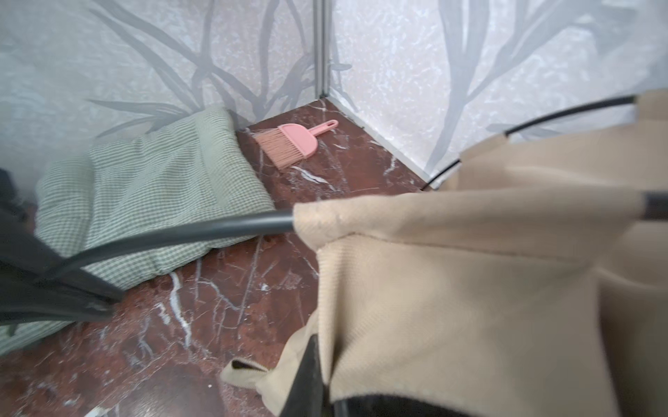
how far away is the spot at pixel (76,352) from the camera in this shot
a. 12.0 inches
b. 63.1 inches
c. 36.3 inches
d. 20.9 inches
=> a
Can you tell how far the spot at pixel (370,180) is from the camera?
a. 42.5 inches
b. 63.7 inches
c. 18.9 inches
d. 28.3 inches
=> c
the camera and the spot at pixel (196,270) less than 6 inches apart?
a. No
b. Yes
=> a
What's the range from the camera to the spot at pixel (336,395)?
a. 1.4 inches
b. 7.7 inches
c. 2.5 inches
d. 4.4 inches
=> c
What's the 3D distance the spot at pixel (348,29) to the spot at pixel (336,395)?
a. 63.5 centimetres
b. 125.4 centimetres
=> a
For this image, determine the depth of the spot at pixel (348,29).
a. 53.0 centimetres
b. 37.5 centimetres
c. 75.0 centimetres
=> a
